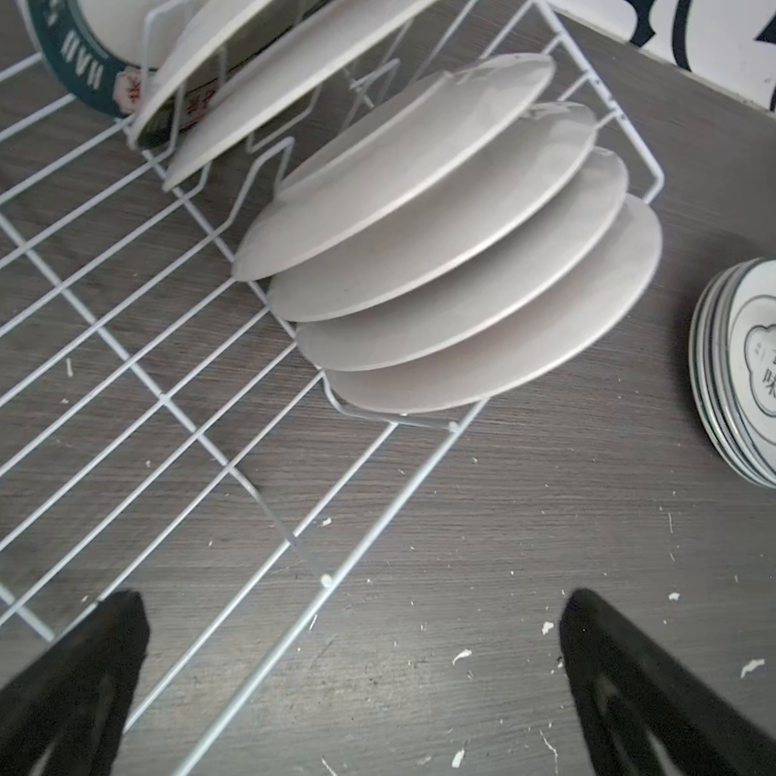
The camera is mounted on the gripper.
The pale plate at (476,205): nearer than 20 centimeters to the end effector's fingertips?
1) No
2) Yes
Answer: 2
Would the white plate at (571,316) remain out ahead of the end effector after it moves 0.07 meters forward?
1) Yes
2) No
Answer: 1
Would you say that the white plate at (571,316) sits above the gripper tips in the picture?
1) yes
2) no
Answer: 1
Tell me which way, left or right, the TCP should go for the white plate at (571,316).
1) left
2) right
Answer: 2
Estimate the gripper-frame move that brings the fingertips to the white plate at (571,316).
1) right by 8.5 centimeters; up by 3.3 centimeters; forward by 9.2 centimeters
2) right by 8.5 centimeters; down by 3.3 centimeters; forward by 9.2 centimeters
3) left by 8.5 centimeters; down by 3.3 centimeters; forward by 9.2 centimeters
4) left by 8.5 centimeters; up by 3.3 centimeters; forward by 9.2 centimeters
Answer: 1
